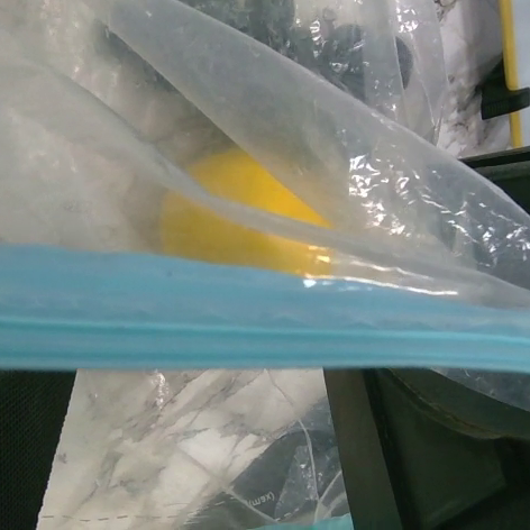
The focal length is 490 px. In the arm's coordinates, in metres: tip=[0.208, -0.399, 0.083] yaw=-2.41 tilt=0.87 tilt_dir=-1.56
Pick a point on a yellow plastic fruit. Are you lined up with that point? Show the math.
Yellow plastic fruit: at (234, 173)
Going straight down, the gripper lands at: (100, 276)
Error right in the picture ≈ 0.044 m
Error up in the picture ≈ 0.042 m
Picture right, in the arm's axes = (cos(yaw), sin(yaw)) = (cos(-2.41), sin(-2.41)) = (-0.744, -0.668)
Picture up, in the arm's axes = (-sin(yaw), cos(yaw)) = (0.668, -0.744)
Move = error right × picture right + error up × picture up = 0.044 × (-0.744, -0.668) + 0.042 × (0.668, -0.744) = (-0.005, -0.061) m
Target = tip + move = (0.208, -0.399) + (-0.005, -0.061) = (0.203, -0.460) m
Distance to move = √((-0.005)² + (-0.061)²) = 0.061 m
Lined up (within 0.02 m)? 0.061 ≥ 0.02, so no
